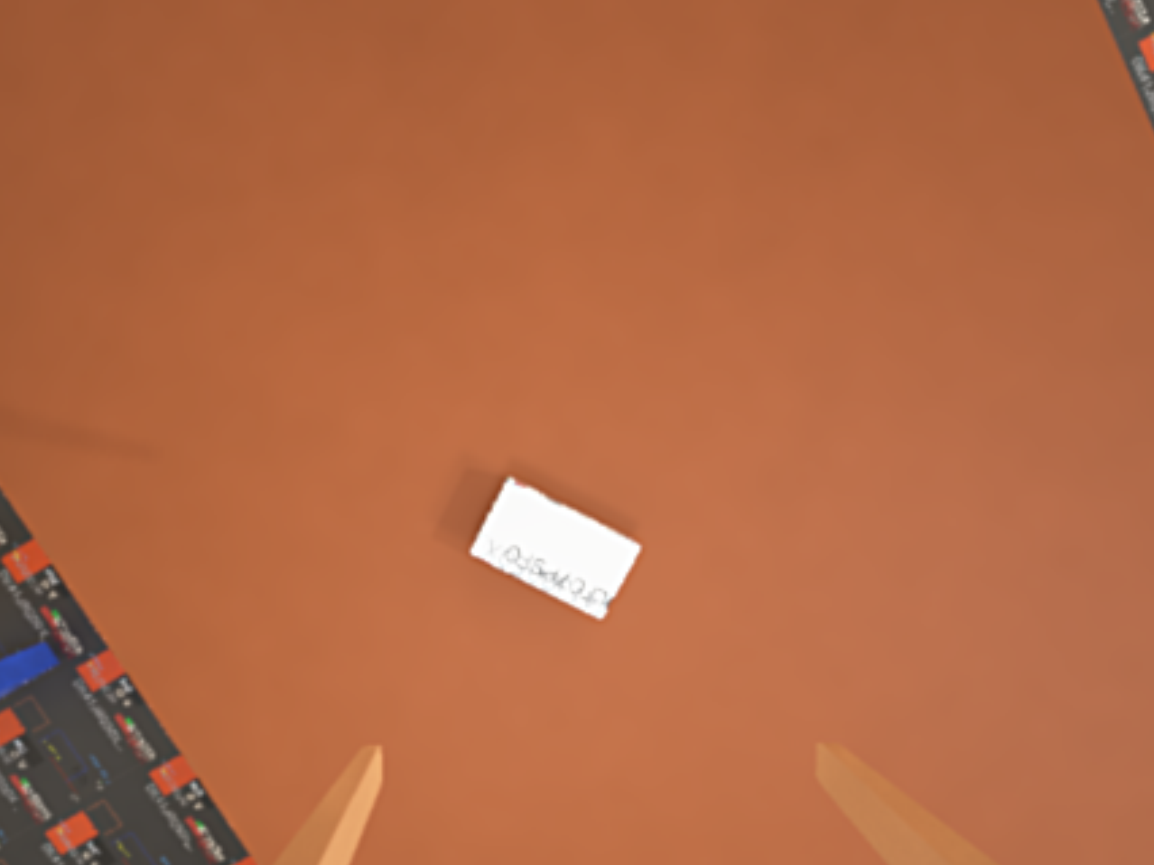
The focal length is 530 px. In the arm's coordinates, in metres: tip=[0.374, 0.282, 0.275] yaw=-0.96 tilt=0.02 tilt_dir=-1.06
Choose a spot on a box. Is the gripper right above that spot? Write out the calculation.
Box: at (553, 549)
Going straight down, the gripper lands at: (544, 555)
Offset right in the picture ≈ 0.006 m
Offset up in the picture ≈ 0.005 m
Picture right, in the arm's axes = (cos(yaw), sin(yaw)) = (cos(-0.96), sin(-0.96)) = (0.574, -0.819)
Picture up, in the arm's axes = (-sin(yaw), cos(yaw)) = (0.819, 0.574)
Move = offset right × picture right + offset up × picture up = 0.006 × (0.574, -0.819) + 0.005 × (0.819, 0.574) = (0.008, -0.002) m
New position = tip + move = (0.374, 0.282) + (0.008, -0.002) = (0.382, 0.280) m
Length of the move = √(0.008² + (-0.002)²) = 0.008 m
Lined up (within 0.02 m)? 0.008 < 0.02, so yes
